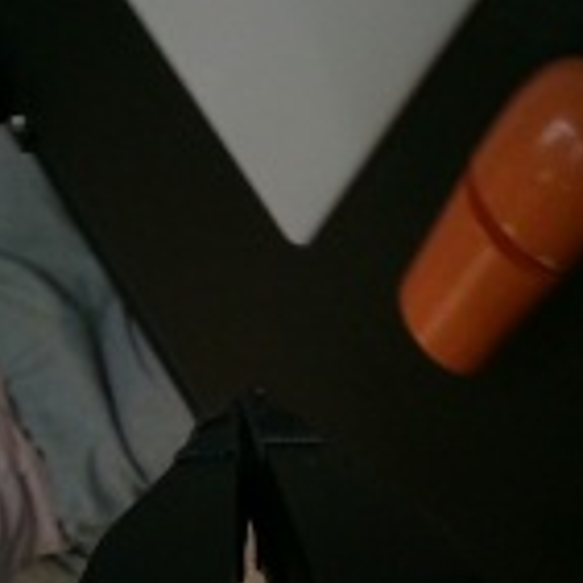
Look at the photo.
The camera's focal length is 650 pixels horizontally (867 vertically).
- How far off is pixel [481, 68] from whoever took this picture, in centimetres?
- Around 19.9 centimetres.
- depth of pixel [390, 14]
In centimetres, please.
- Around 20.8 centimetres.
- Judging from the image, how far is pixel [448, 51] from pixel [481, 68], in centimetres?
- Around 1.1 centimetres.
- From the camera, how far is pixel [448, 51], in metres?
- Around 0.203 metres.
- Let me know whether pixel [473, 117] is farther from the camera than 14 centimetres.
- Yes.
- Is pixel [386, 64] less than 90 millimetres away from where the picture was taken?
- No.
